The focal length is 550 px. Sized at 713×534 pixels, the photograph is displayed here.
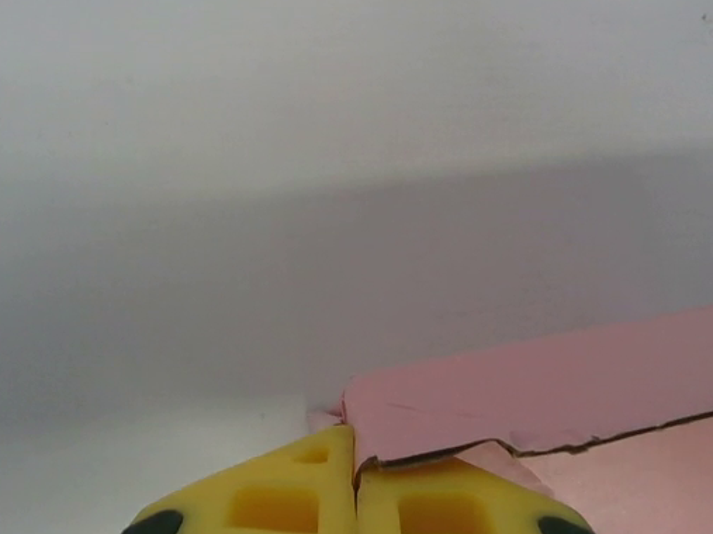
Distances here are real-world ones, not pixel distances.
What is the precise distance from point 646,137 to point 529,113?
55 mm

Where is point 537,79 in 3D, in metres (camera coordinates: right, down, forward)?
(0.081, -0.084, 0.245)

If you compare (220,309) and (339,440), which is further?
(220,309)

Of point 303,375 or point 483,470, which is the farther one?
point 303,375

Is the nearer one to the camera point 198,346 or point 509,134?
point 198,346

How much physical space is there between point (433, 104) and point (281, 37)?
71mm

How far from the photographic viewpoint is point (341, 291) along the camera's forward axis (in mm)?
212

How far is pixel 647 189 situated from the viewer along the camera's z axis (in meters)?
0.24

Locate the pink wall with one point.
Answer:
(587,382)

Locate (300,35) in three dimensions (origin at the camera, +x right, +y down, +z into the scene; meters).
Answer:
(-0.024, -0.099, 0.234)

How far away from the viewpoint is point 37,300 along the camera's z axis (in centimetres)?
19.7

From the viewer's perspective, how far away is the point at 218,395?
19.8cm

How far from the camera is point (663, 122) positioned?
9.75 inches

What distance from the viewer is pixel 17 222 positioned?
0.20m

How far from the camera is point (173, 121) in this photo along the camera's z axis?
0.717 ft

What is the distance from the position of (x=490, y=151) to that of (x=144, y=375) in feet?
0.54

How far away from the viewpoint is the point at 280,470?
0.249 ft

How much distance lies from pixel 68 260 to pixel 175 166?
2.07 inches
